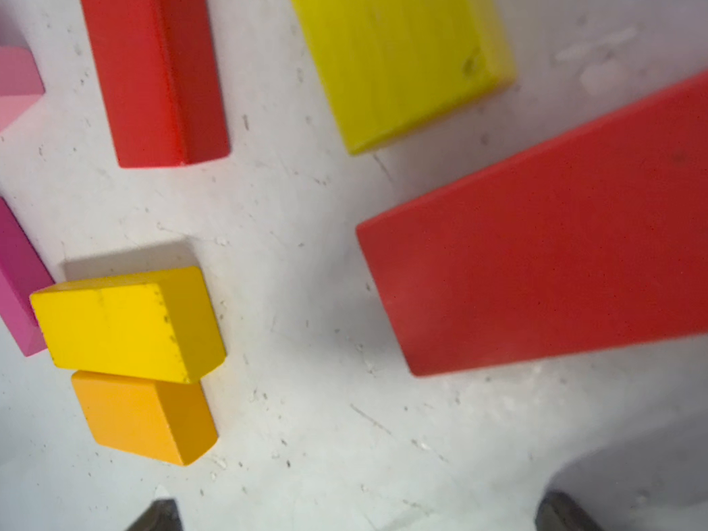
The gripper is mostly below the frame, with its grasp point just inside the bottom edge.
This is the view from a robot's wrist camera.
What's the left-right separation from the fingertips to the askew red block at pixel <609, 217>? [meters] 0.03 meters right.
